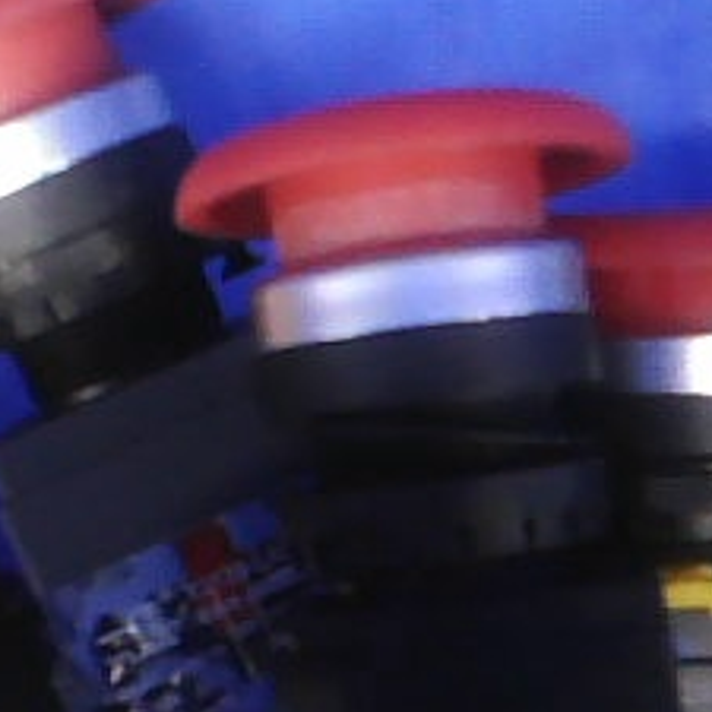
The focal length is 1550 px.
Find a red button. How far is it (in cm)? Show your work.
Location: (447, 166)
Opposite edges: (177, 206), (628, 141)
Span in pixels = √((628 − 177)² + (206 − 141)²) = 456 px
True span ≈ 3.7 cm
Depth = focal length × true span / span in pixels = 1550 × 3.7 / 456 = 12.6 cm
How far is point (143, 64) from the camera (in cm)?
16.9
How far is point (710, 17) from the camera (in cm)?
17.0
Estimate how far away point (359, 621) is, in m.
0.122
